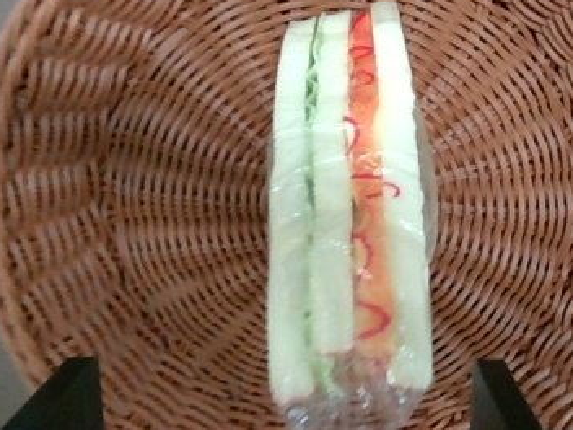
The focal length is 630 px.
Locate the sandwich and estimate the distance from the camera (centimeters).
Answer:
(352, 223), 19.1 centimeters

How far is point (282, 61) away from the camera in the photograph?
22.5 centimetres

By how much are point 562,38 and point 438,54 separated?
0.051 m

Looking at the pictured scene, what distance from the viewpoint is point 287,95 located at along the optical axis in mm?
217

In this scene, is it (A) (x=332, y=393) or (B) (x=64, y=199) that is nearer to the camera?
(A) (x=332, y=393)

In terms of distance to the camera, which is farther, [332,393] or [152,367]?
[152,367]

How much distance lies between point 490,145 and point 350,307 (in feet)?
0.414

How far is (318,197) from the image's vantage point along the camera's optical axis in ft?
0.646

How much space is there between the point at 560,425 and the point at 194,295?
0.170 metres

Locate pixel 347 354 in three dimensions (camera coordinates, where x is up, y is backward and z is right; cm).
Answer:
(-3.8, -17.7, 1.7)

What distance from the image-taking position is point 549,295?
0.283m

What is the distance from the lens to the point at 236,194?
0.289 m

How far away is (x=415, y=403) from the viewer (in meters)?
0.182

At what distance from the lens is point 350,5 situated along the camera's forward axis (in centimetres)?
26.2

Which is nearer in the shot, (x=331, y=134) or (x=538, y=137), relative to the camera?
(x=331, y=134)

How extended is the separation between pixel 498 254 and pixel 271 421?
0.435ft

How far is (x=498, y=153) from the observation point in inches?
10.61

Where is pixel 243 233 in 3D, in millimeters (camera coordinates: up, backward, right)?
(-8, -292, -19)
